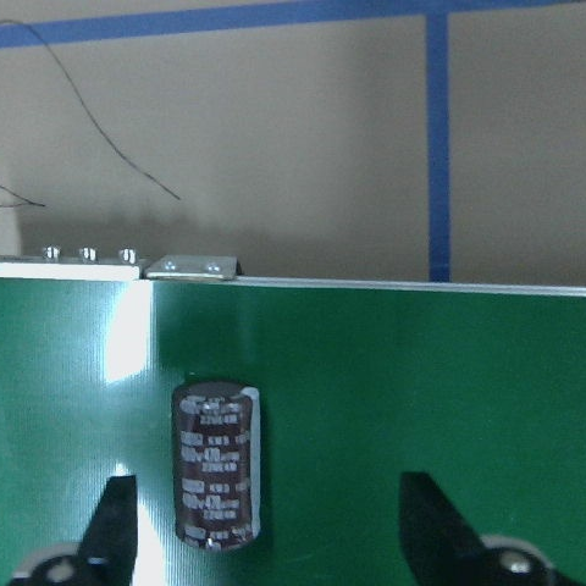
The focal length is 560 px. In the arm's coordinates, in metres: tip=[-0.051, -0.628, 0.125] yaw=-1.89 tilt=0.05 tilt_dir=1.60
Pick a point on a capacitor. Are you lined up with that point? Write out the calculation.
Capacitor: pixel (216, 444)
Where the gripper would land: (262, 436)
Offset right in the image: about -0.016 m
Offset up in the image: about 0.000 m
Image right, in the arm's axes = (cos(yaw), sin(yaw)) = (cos(-1.89), sin(-1.89)) = (-0.314, -0.949)
Image up, in the arm's axes = (-sin(yaw), cos(yaw)) = (0.949, -0.314)
Move = offset right * image right + offset up * image up = -0.016 * (-0.314, -0.949) + 0.000 * (0.949, -0.314) = (0.005, 0.015) m
New position = tip + move = (-0.051, -0.628) + (0.005, 0.015) = (-0.046, -0.613) m
Length of the move = sqrt(0.005^2 + 0.015^2) = 0.016 m
Lined up (within 0.02 m)? 0.016 < 0.02, so yes
